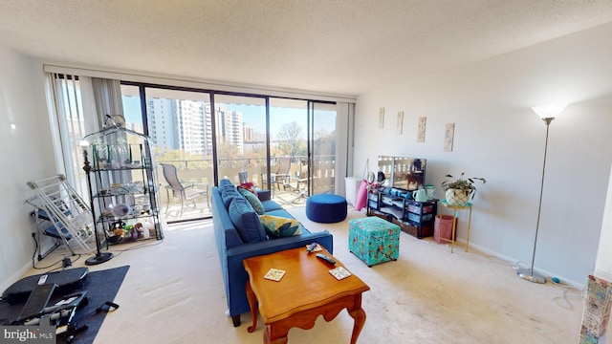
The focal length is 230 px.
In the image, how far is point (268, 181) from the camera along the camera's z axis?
15.3ft

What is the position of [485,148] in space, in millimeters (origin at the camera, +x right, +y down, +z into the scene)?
(2251, -294, 2893)

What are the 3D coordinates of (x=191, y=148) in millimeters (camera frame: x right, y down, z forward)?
(-2083, -427, 4199)

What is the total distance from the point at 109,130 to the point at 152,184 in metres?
0.93

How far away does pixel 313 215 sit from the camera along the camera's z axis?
13.0 ft

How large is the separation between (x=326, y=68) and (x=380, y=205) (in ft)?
7.95

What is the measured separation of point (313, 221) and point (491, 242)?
246 cm

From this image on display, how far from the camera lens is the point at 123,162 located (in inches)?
133

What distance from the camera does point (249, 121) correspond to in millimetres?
4492

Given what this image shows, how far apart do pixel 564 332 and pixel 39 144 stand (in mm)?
5629

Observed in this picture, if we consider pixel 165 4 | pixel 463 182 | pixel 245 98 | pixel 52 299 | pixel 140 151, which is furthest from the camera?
pixel 245 98

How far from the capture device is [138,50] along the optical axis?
101 inches

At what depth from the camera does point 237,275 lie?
5.50ft

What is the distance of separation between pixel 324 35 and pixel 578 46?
93.2 inches

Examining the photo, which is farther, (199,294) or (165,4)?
(199,294)

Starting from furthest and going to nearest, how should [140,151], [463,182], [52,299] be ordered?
1. [140,151]
2. [463,182]
3. [52,299]

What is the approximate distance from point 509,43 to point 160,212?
4808 millimetres

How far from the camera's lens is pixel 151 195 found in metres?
3.36

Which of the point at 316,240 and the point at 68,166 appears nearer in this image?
the point at 316,240

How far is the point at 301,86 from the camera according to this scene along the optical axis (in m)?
4.23

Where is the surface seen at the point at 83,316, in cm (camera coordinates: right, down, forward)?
(-180, 117, 187)

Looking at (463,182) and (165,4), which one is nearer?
(165,4)

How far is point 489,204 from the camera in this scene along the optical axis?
290 centimetres
